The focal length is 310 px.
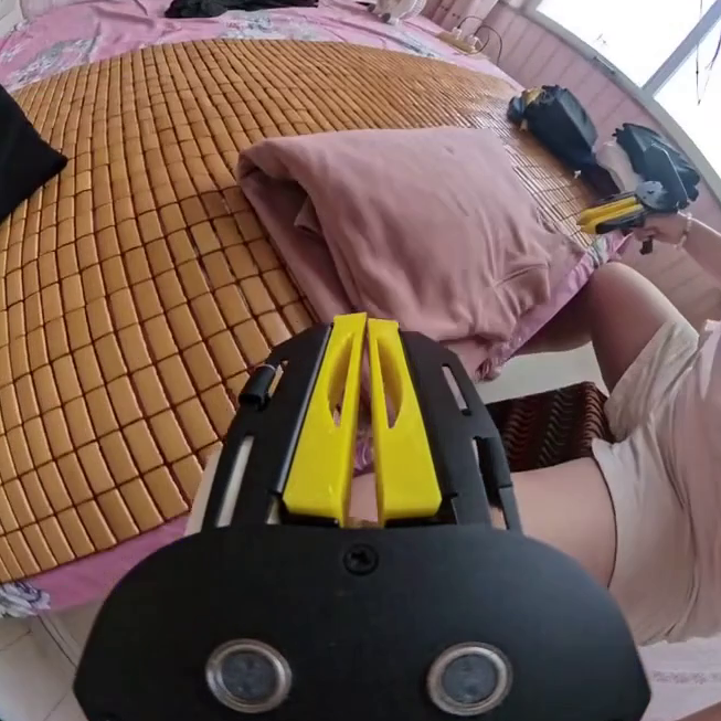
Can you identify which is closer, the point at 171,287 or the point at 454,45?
the point at 171,287

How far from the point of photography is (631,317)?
556 mm

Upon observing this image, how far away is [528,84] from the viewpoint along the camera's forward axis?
5.280ft

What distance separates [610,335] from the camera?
60.7 cm

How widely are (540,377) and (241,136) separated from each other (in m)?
1.524

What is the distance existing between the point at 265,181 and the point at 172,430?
0.351 meters

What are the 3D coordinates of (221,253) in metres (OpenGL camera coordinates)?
(-0.176, 0.130, -0.353)

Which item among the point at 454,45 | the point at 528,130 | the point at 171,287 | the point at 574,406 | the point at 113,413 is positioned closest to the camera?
the point at 113,413

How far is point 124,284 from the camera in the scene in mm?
304

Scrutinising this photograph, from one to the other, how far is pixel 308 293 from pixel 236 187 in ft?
0.689

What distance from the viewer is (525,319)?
503 mm

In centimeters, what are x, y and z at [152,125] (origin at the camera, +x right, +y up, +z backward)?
(-38.6, 40.5, -38.0)

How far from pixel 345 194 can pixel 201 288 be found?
8.16 inches

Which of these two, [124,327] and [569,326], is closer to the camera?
[124,327]

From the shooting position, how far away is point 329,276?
0.389 meters

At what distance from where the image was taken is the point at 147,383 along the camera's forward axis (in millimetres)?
289

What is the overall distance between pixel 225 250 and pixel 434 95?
91.8 centimetres

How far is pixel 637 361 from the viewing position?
0.485 metres

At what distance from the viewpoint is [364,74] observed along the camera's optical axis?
66.8 cm

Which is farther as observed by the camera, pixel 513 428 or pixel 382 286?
pixel 513 428

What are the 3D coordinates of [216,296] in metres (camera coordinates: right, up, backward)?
(-0.169, 0.071, -0.337)

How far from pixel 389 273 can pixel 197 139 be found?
412mm

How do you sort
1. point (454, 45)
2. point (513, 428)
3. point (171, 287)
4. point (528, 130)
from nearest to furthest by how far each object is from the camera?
point (171, 287), point (513, 428), point (528, 130), point (454, 45)
